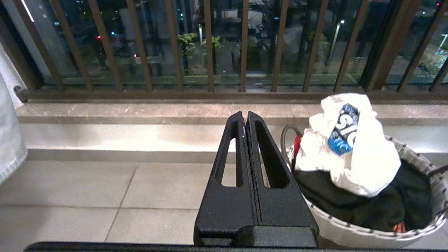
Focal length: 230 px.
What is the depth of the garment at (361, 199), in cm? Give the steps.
Real size ~ 27.4 cm
Endpoints: (316, 204), (430, 192)
Size in pixels = sqrt((430 - 316)**2 + (204 - 192)**2) = 115 px
Distance = focal length * real size / size in pixels = 230 * 27.4 / 115 = 54.8 cm
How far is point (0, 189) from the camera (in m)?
0.96
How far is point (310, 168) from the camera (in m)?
0.60
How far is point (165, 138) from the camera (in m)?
1.00
